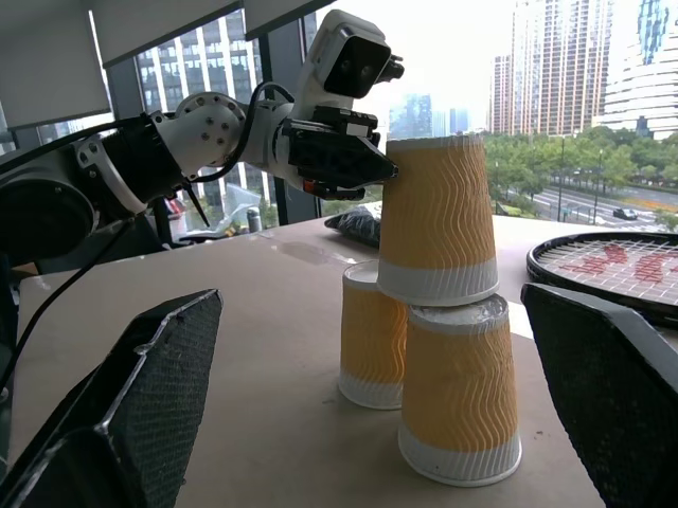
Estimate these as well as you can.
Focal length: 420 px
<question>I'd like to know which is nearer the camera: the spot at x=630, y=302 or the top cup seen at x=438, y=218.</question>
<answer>the top cup seen at x=438, y=218</answer>
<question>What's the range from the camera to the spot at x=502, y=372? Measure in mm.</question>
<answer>about 197 mm</answer>
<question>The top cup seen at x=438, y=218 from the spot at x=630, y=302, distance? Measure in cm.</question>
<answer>about 26 cm</answer>
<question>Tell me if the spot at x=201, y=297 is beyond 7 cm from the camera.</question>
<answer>yes</answer>
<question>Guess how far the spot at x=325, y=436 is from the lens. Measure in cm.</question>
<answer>about 25 cm</answer>
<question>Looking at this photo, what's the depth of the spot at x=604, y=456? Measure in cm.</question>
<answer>about 7 cm</answer>
